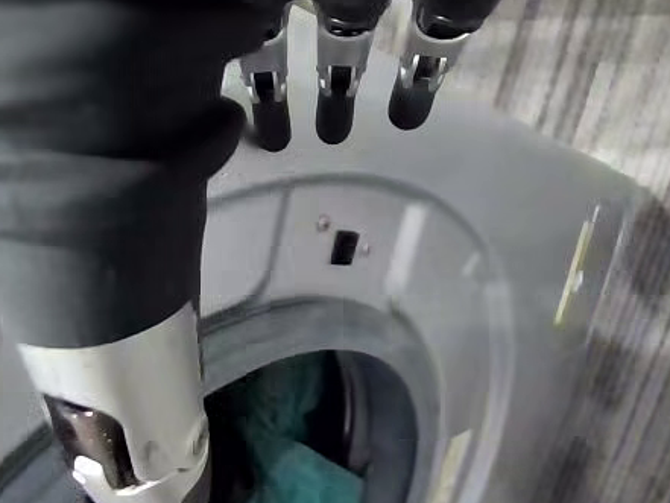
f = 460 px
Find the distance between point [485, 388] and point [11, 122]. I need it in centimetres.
~36.8 centimetres
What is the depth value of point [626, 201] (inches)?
~19.4 inches
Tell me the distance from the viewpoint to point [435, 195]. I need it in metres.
~0.241 metres
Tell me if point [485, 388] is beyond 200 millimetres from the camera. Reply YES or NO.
YES
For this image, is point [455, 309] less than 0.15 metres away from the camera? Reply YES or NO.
NO
